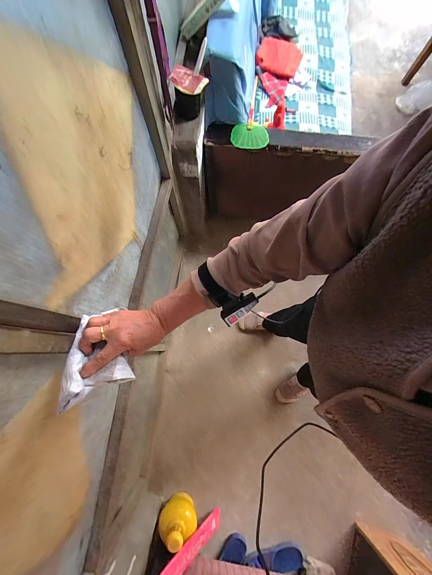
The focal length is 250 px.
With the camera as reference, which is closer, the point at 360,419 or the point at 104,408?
the point at 360,419

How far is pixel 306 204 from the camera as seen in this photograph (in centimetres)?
27.5

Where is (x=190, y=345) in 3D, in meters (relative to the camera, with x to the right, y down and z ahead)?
(-0.123, 0.284, 1.248)

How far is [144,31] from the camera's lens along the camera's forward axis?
0.503m

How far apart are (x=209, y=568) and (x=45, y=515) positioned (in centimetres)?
84.0

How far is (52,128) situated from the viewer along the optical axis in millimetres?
361

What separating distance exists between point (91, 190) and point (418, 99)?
6.420 feet

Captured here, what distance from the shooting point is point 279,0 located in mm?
1257

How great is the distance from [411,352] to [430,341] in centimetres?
1.4

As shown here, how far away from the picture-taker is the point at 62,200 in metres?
0.408

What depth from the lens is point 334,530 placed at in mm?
1051

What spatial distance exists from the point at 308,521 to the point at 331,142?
1525 millimetres

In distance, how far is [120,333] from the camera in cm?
40.1

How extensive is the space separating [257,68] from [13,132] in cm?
128.9

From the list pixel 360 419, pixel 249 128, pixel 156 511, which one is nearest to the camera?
pixel 360 419

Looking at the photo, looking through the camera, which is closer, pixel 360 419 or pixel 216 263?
pixel 360 419

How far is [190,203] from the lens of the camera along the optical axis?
112.5 cm

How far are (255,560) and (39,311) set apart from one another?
1294 mm

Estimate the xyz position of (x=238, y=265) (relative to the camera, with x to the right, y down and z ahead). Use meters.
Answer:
(0.033, -0.031, 0.364)

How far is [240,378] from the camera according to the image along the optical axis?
1219 millimetres

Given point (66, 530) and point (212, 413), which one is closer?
point (66, 530)

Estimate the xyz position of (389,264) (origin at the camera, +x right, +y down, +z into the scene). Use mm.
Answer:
(128, -17, 187)

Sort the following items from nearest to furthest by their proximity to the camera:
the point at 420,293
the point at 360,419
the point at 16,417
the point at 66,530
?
the point at 420,293
the point at 360,419
the point at 16,417
the point at 66,530
